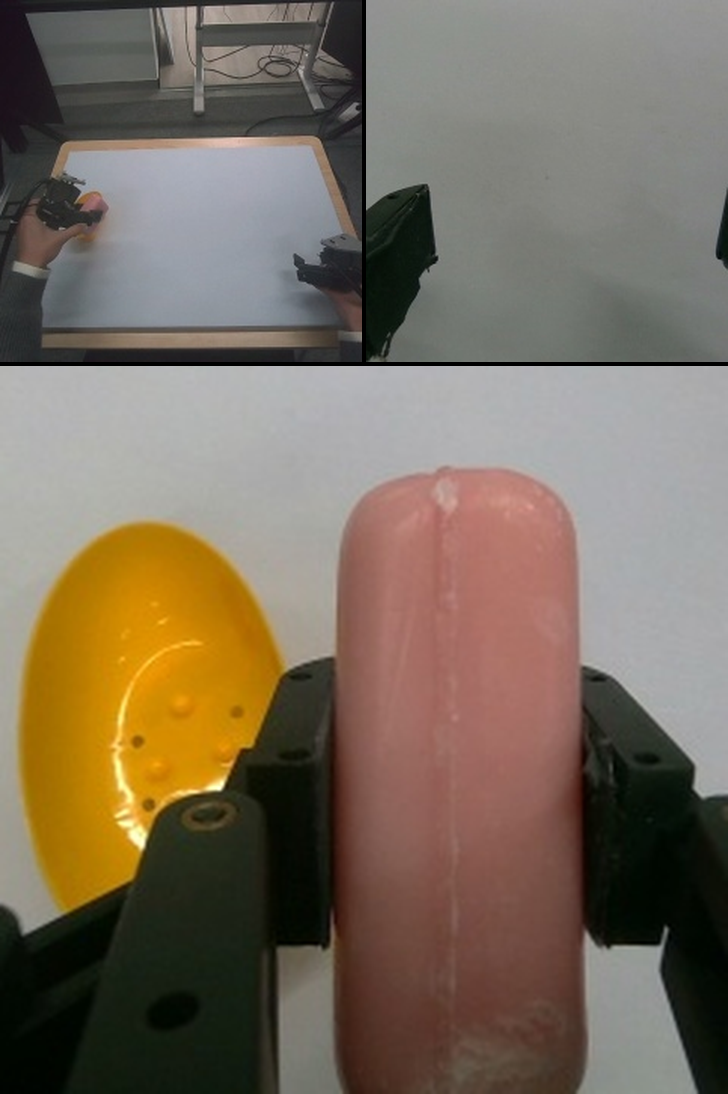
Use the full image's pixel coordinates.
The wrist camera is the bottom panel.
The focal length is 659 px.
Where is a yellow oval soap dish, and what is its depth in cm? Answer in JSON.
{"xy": [147, 707], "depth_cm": 20.1}
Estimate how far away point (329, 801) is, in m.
0.084
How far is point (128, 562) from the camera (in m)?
0.189
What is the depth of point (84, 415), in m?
0.260
